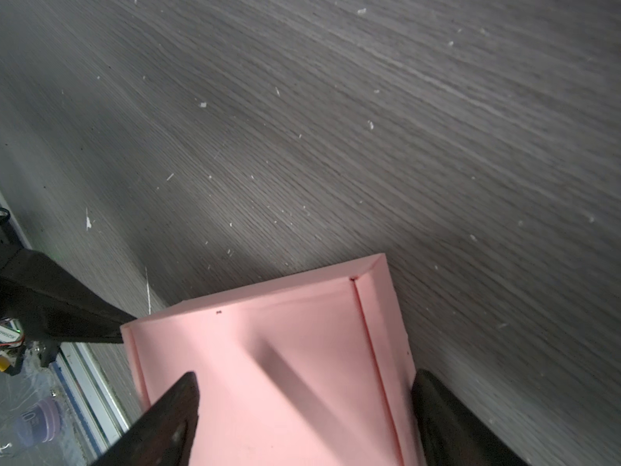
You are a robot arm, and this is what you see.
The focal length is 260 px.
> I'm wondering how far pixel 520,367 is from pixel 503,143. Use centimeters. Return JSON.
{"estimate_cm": 8.8}
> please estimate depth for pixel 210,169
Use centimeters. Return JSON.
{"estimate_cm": 18.0}
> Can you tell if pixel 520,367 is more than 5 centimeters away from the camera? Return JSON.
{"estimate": true}
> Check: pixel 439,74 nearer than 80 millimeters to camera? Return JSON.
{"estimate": false}
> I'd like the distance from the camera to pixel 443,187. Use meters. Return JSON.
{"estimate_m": 0.119}
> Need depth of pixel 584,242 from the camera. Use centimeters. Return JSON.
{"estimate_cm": 10.0}
